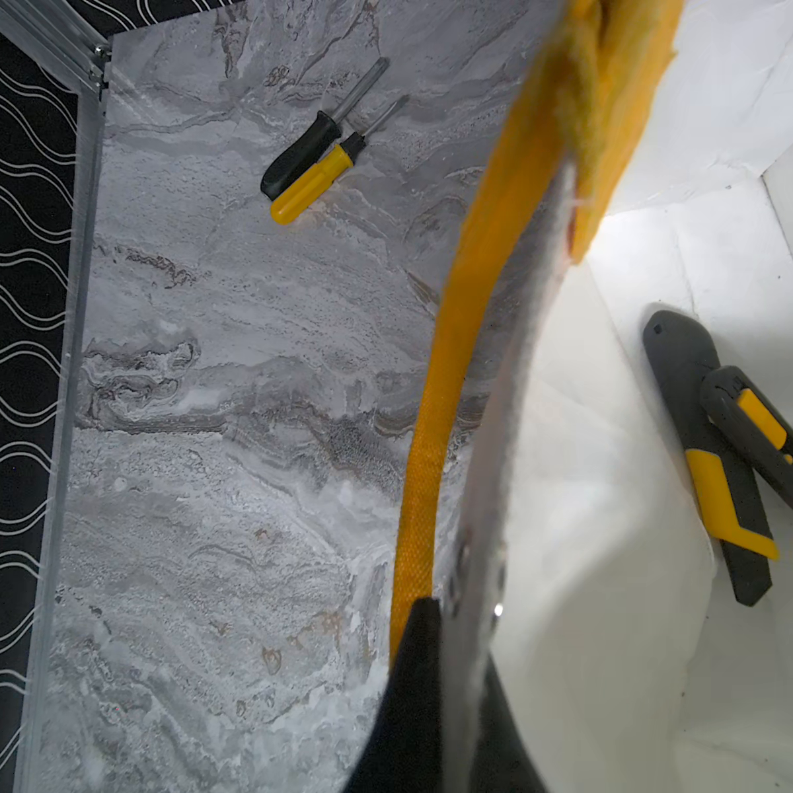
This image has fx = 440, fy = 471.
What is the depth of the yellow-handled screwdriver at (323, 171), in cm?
34.4
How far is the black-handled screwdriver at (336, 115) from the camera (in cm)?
35.3
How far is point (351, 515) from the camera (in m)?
0.303
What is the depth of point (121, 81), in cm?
42.4
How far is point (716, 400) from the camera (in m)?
0.248
